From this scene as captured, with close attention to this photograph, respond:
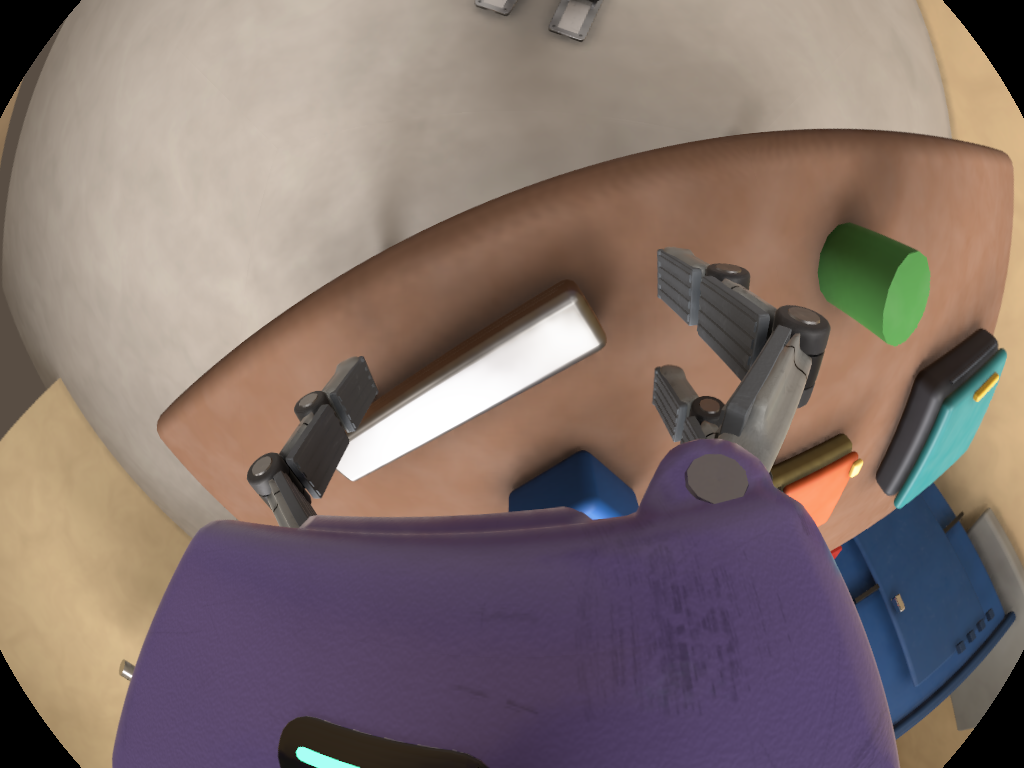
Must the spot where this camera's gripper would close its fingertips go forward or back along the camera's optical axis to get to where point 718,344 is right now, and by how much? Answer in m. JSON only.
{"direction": "back", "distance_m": 0.061}

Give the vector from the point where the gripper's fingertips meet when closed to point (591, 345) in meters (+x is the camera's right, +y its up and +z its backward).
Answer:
(0.039, 0.005, -0.015)

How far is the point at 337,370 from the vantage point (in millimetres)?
139

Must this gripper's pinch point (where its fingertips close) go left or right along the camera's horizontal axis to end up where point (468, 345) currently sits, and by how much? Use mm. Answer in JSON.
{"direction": "left", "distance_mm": 20}

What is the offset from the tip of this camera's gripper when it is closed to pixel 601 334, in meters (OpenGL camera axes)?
(0.044, 0.010, -0.014)

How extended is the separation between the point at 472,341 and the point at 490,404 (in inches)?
1.35

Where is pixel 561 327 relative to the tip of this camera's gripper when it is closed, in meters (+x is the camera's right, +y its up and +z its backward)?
(0.024, 0.012, -0.010)

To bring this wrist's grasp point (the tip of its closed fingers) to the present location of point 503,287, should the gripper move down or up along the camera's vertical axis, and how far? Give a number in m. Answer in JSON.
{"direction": "up", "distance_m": 0.036}

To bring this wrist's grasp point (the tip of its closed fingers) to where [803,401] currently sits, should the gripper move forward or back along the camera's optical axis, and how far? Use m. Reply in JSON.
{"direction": "back", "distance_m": 0.082}

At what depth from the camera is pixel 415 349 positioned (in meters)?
0.19

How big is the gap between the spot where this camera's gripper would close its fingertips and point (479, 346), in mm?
25

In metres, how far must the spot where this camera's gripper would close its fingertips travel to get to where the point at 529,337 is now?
0.02

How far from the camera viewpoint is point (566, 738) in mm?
15

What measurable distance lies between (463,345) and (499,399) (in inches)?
1.33

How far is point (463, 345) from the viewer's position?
0.589ft

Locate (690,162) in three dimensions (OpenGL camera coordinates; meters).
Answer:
(0.089, 0.111, -0.134)

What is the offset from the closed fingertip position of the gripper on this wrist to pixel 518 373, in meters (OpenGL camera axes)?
(0.005, -0.008, -0.025)

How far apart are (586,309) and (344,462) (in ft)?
0.59

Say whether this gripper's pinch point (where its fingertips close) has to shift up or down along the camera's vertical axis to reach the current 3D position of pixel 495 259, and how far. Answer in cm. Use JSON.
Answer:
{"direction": "up", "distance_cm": 4.8}

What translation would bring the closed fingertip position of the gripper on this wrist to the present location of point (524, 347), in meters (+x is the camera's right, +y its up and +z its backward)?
(0.008, 0.004, -0.017)
